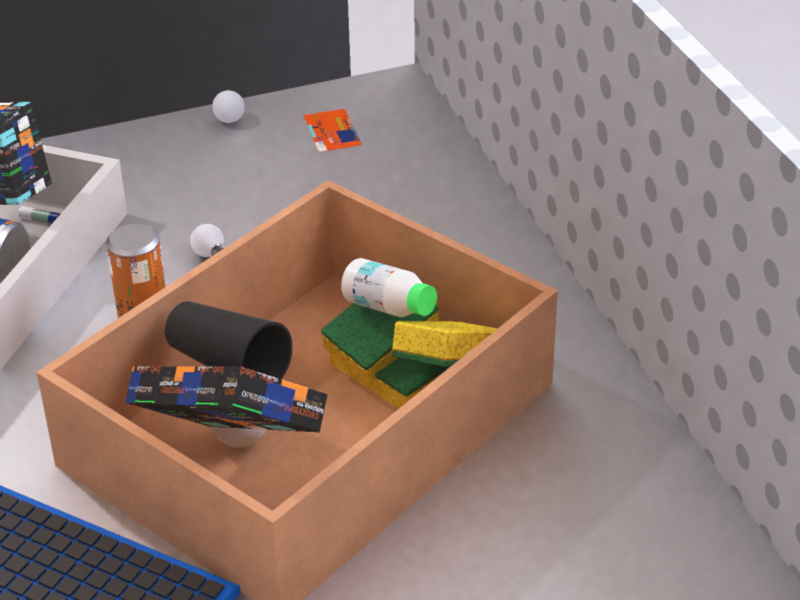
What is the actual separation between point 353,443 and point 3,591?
362 mm

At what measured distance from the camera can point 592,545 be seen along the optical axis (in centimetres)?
152.6

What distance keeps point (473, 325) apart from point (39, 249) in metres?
0.47

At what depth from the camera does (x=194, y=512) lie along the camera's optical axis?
4.831 feet

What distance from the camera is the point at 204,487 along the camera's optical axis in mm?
1437

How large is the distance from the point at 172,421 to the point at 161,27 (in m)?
0.94

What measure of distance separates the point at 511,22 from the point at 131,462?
0.67 m

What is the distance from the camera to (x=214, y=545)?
147.9 cm

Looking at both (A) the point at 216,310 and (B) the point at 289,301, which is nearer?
(A) the point at 216,310

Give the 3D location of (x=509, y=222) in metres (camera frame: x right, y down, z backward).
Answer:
(0.125, -0.089, -1.917)

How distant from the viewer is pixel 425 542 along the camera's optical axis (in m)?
1.53

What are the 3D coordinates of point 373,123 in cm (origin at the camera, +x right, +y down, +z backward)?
(-3.3, -22.0, -208.5)

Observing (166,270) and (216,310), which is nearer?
(216,310)

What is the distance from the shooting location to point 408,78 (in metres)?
2.17

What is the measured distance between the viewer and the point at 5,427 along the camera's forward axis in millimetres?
1661

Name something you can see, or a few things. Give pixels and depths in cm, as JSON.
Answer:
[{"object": "card", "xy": [332, 130], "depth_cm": 207.2}, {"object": "ball", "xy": [228, 106], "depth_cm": 206.3}]

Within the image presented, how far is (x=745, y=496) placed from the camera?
5.100ft

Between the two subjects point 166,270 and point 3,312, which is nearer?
point 3,312
